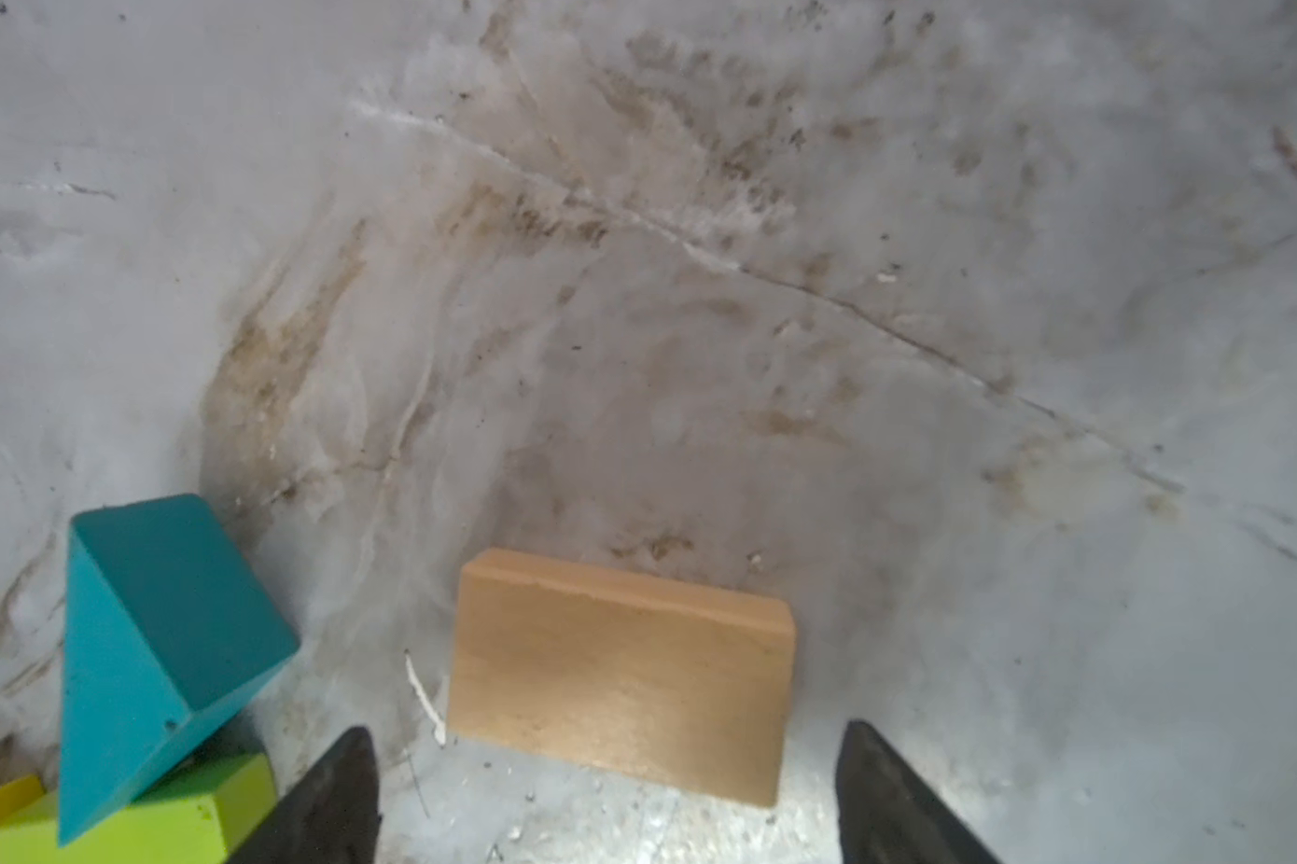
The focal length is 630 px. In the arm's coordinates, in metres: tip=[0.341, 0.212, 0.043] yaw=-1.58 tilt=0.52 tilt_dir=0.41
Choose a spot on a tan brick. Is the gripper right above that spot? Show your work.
Tan brick: pixel (622, 679)
Spot straight below the gripper: (629, 719)
Gap right in the image ≈ -0.002 m
Gap up in the image ≈ 0.006 m
Image right, in the arm's axes = (cos(yaw), sin(yaw)) = (cos(-1.58), sin(-1.58)) = (-0.009, -1.000)
Image up, in the arm's axes = (-sin(yaw), cos(yaw)) = (1.000, -0.009)
Move = gap right · image right + gap up · image up = -0.002 · (-0.009, -1.000) + 0.006 · (1.000, -0.009) = (0.006, 0.002) m
New position = tip + move = (0.341, 0.212) + (0.006, 0.002) = (0.347, 0.214) m
Length of the move = √(0.006² + 0.002²) = 0.006 m
Lined up (within 0.02 m)? 0.006 < 0.02, so yes
